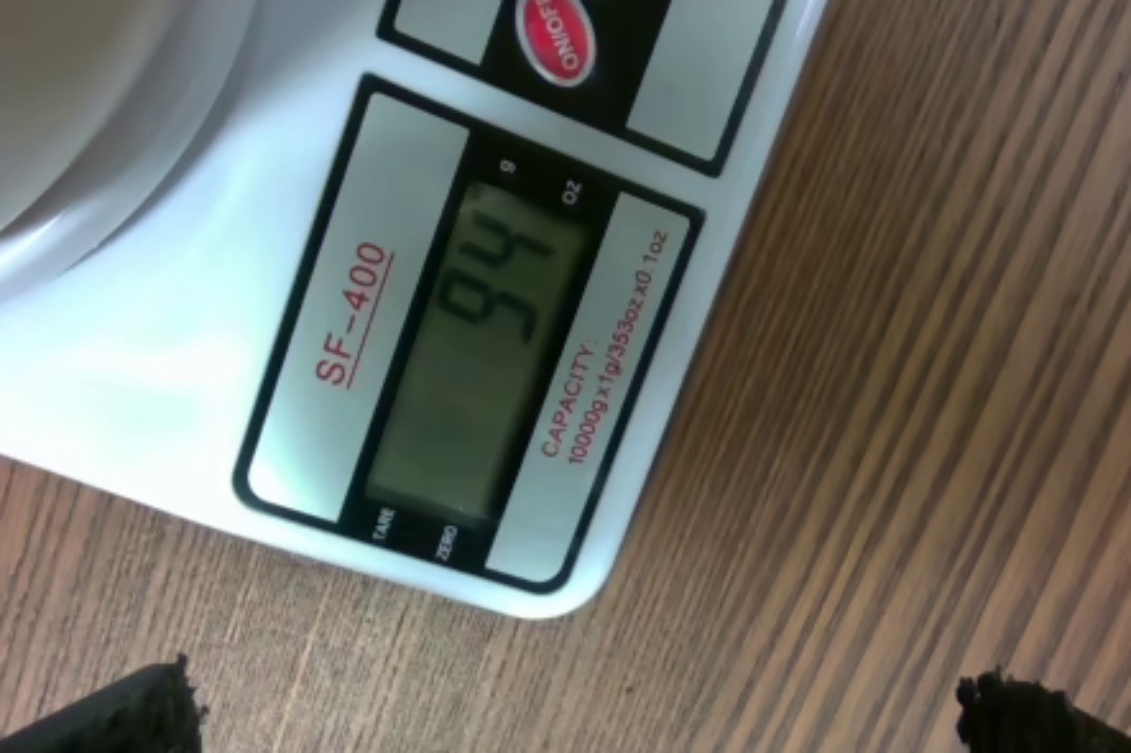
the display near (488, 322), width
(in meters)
0.021 meters
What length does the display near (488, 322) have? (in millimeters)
51 millimeters
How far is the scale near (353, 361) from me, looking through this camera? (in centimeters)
12.7 centimeters
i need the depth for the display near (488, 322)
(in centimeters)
12.9 centimeters
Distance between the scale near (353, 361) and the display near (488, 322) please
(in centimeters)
2.2 centimeters
